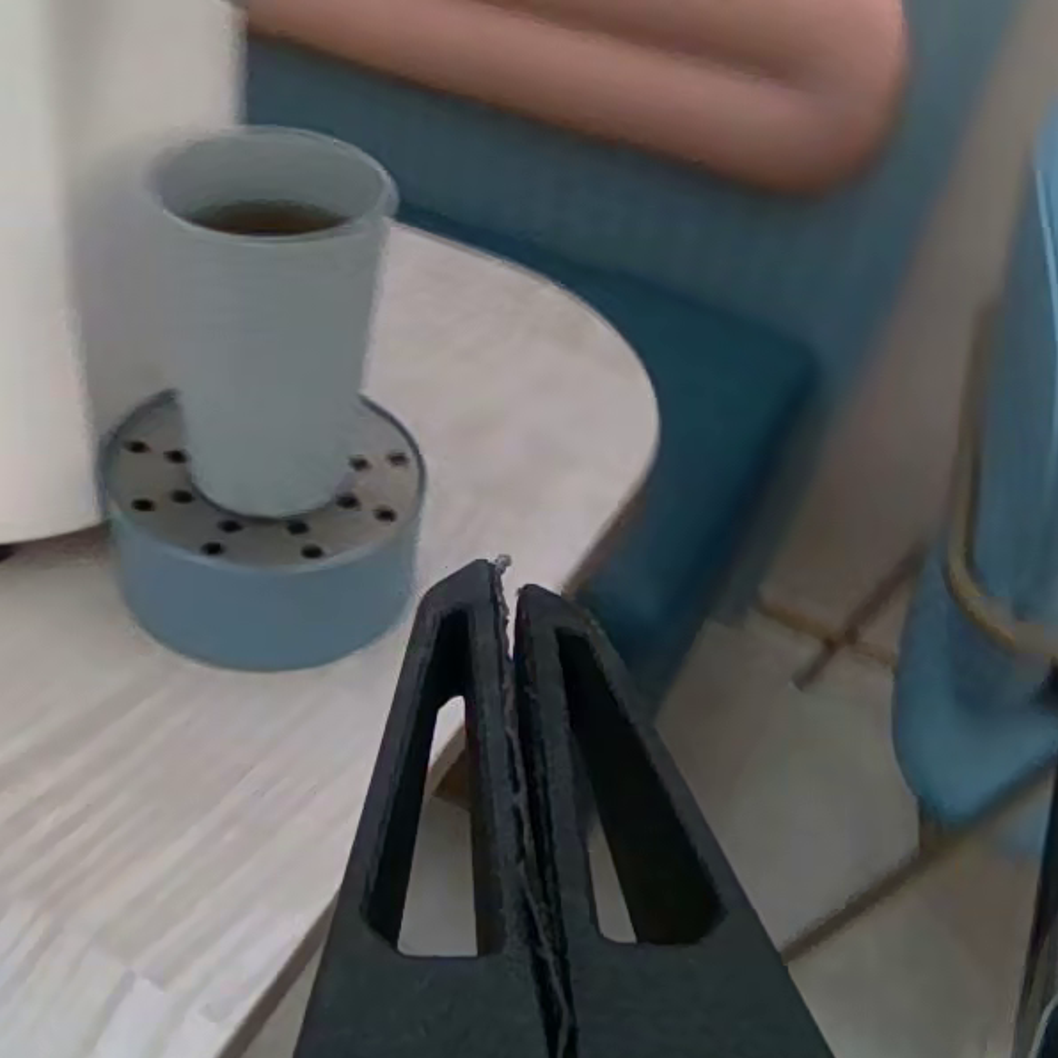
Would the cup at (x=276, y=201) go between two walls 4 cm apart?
no

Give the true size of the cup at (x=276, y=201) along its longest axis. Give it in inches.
End to end, the cup at (x=276, y=201) spans about 5.0 in.

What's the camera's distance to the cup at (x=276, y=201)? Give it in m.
The distance from the camera to the cup at (x=276, y=201) is 0.399 m.

